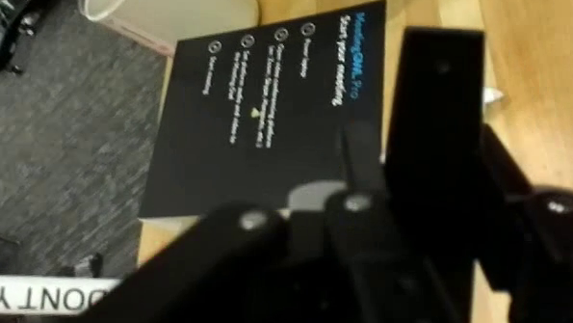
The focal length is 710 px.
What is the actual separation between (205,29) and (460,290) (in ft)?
1.486

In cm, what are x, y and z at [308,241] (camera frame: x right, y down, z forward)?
(0.4, 1.4, 12.5)

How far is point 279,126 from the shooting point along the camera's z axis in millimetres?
479

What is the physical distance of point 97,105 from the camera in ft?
12.049

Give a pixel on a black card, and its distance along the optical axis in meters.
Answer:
(275, 115), 0.485 meters

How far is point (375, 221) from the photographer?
123 millimetres

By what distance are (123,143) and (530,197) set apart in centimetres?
322.6

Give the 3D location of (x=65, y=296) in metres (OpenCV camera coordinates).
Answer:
(-0.092, 0.055, 0.300)

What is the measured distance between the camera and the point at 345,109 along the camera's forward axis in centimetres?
46.2

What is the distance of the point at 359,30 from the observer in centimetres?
49.0

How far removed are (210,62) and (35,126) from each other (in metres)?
3.984

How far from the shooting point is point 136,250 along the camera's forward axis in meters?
2.811

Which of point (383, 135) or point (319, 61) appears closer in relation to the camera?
point (383, 135)

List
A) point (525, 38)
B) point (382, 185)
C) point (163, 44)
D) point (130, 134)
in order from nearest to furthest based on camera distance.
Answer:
point (382, 185) < point (525, 38) < point (163, 44) < point (130, 134)

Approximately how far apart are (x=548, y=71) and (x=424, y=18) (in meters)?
0.110

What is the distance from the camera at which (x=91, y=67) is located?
13.018ft

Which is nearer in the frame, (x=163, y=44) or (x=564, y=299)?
(x=564, y=299)

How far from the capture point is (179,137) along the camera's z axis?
20.15 inches
